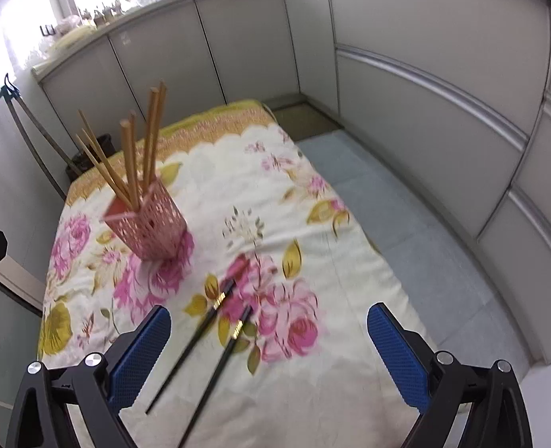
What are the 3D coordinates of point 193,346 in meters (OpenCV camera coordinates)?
(-0.091, 0.135, 0.237)

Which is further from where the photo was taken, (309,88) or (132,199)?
(309,88)

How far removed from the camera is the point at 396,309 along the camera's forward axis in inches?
8.84

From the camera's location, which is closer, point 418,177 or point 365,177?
point 418,177

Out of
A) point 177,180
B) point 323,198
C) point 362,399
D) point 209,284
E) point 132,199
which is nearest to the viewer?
point 362,399

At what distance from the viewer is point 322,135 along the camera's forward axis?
3.373 ft

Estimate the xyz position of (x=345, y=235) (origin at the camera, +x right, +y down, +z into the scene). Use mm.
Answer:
(88, 13, 298)

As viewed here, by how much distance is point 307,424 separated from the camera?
0.551ft

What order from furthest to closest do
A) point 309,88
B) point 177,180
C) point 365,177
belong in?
point 309,88, point 365,177, point 177,180

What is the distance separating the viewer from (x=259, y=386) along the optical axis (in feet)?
0.661

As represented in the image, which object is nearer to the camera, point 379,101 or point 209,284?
point 209,284

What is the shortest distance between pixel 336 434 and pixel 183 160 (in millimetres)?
525

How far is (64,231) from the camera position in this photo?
1.352 ft

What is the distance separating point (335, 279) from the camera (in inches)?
10.37

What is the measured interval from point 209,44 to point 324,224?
104.3 cm

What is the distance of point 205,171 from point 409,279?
546 mm

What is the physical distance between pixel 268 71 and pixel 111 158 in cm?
86.5

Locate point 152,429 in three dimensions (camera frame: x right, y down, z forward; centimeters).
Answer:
(-13.5, 22.3, 17.1)

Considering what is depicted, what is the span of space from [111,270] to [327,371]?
0.349 meters

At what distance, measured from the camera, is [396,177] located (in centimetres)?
79.4

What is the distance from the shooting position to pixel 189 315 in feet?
0.866

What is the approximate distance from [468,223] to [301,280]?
53.8 centimetres

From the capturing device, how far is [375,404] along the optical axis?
0.167 meters
